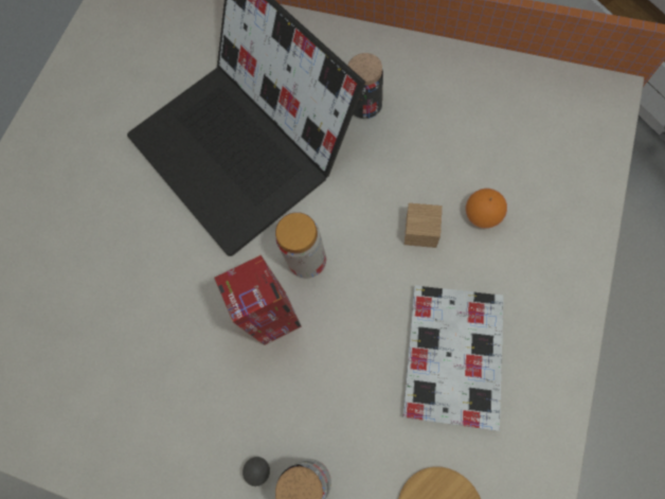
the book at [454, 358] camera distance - 81.8cm
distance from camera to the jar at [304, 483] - 67.4cm
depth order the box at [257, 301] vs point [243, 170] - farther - Point [243, 170]
